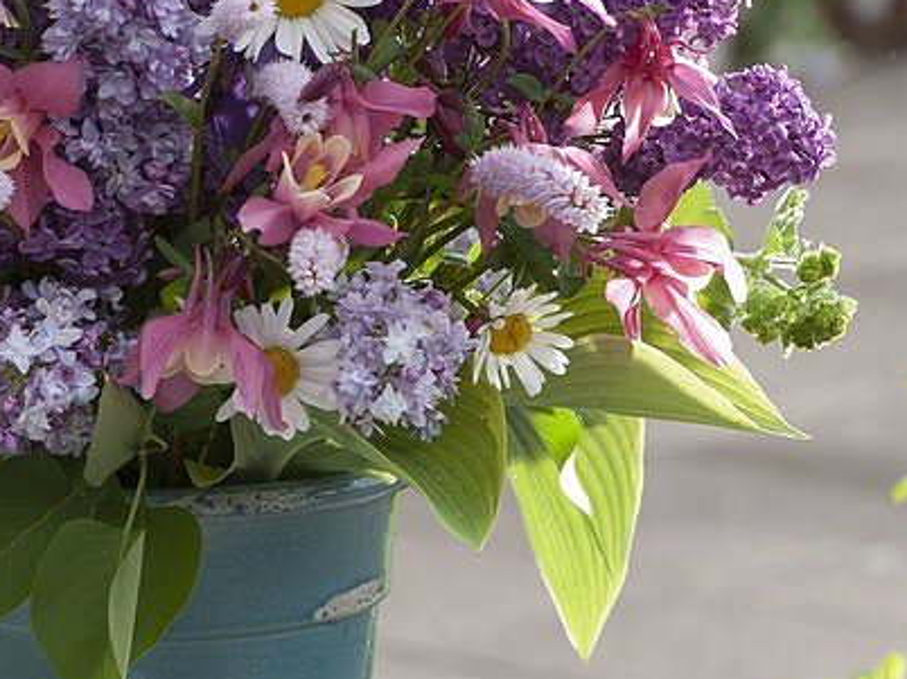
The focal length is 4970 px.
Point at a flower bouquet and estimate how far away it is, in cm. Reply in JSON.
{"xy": [141, 145], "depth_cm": 166.6}
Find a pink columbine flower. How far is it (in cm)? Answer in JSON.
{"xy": [671, 267], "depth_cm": 170.9}
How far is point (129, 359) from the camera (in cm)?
166.3
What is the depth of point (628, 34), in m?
1.708
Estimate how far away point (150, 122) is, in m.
1.665
